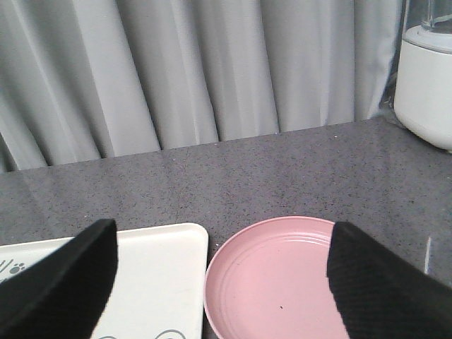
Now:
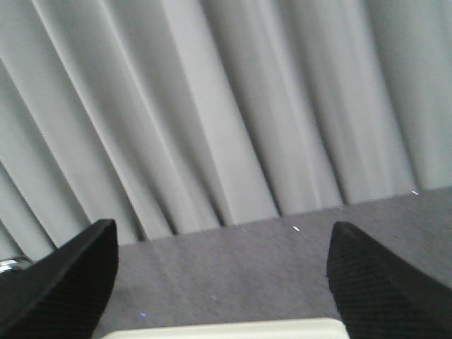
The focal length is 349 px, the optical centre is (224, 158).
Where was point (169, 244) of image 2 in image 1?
[42, 174]
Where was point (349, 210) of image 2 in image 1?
[222, 145]
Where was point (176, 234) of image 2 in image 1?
[51, 165]
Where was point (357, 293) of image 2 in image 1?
on the gripper
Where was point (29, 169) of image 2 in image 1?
out of view
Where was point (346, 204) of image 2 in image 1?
[220, 141]
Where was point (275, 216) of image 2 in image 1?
[157, 150]
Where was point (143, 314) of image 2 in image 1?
[6, 234]
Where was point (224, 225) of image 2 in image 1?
[104, 157]
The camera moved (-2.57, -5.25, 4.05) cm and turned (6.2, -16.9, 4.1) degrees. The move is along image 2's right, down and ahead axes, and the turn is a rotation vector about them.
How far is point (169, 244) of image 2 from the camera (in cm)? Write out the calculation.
Match in image 1: (42, 174)
Lens distortion: small
Corrected for the turn = (42, 174) rotated by (-6.2, 16.9, -4.1) degrees = (160, 217)
Shift in y = 217 − 244 = -27 px
Pixels from centre = 217 − 158 = 59 px
Depth = (focal length × move down − pixels from centre × move ahead) ÷ shift = (349 × (-5.25) − 59 × 4.05) ÷ (-27) = (-1832.25 − 238.95) ÷ (-27) = -2071.2 ÷ (-27) = 76.7 cm
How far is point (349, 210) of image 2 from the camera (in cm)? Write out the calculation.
Match in image 1: (222, 145)
Lens distortion: small
Corrected for the turn = (222, 145) rotated by (-6.2, 16.9, -4.1) degrees = (328, 180)
Shift in y = 180 − 210 = -30 px
Pixels from centre = 180 − 158 = 22 px
Depth = (focal length × move down − pixels from centre × move ahead) ÷ shift = (349 × (-5.25) − 22 × 4.05) ÷ (-30) = (-1832.25 − 89.1) ÷ (-30) = -1921.35 ÷ (-30) = 64.0 cm
